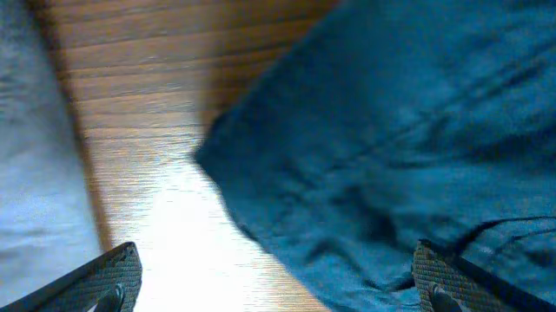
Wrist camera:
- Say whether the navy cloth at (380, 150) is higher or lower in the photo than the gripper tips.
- higher
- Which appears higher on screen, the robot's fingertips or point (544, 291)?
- the robot's fingertips
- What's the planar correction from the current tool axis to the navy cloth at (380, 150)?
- 3.8 centimetres right and 2.9 centimetres up
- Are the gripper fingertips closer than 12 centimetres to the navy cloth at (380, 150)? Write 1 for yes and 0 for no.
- 1
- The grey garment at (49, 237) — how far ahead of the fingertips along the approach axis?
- approximately 2.7 centimetres
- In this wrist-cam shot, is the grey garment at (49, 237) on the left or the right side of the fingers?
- left
